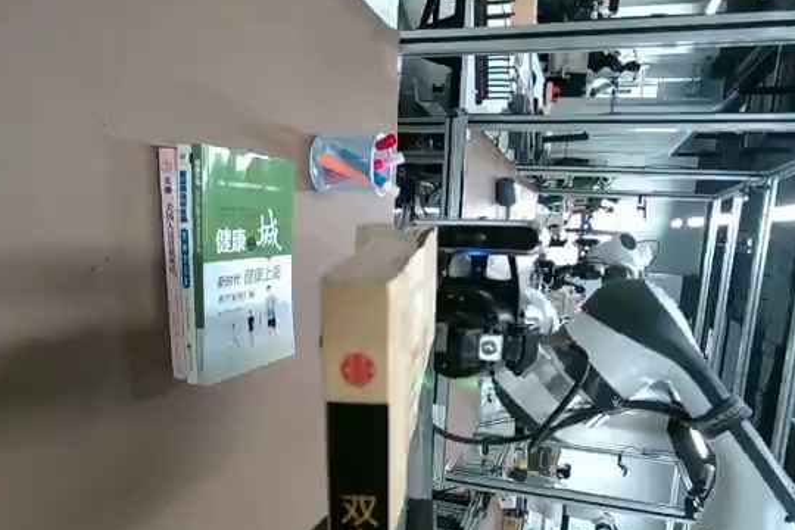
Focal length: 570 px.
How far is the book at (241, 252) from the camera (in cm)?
60.8
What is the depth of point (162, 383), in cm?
57.6
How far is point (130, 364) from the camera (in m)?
0.53
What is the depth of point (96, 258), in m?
0.48
